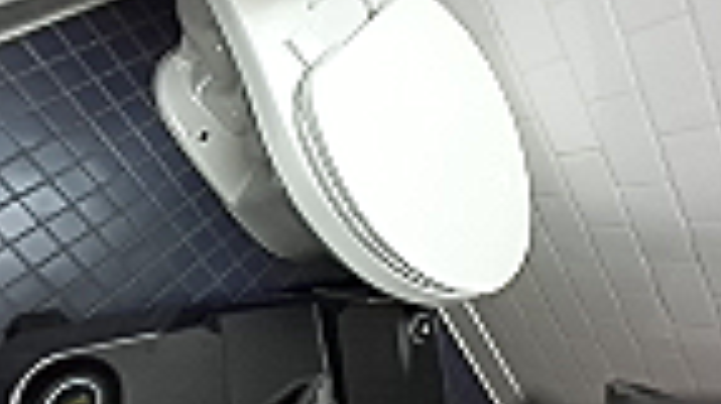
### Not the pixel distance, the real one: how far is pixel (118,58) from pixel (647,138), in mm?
892 mm.

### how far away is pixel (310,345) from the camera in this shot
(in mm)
731 mm.

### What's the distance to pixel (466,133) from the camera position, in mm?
657 mm.

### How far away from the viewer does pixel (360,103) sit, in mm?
551 mm.

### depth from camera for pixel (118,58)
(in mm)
839 mm.

